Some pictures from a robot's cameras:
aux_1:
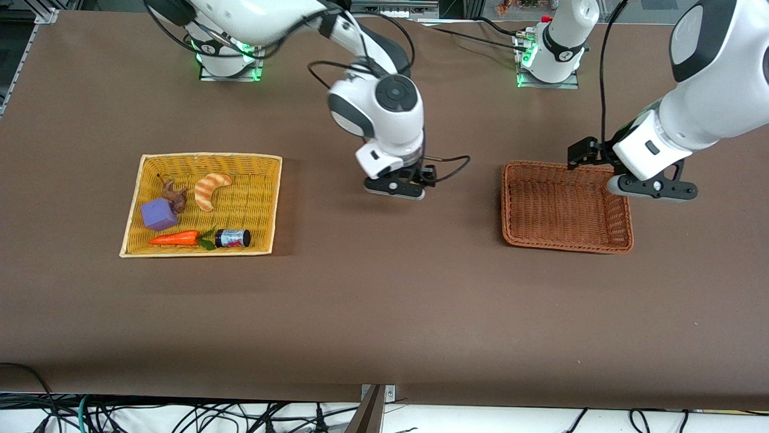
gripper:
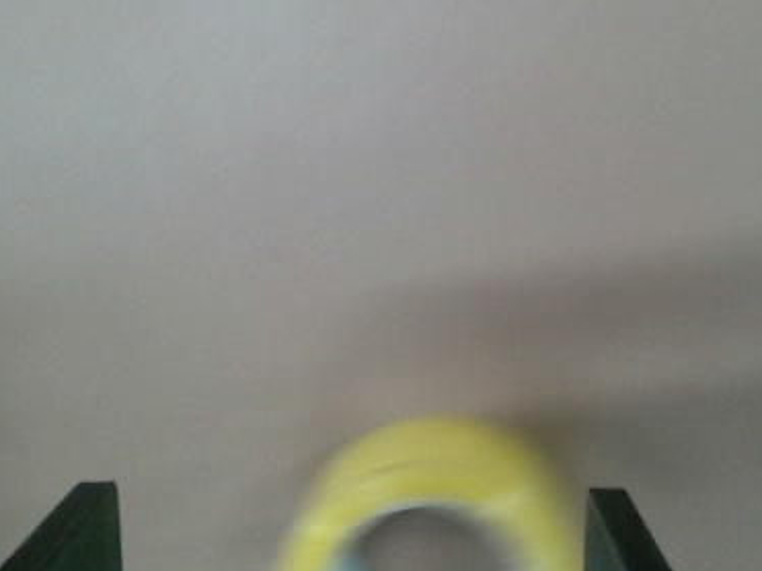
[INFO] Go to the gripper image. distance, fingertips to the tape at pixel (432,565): 192 mm
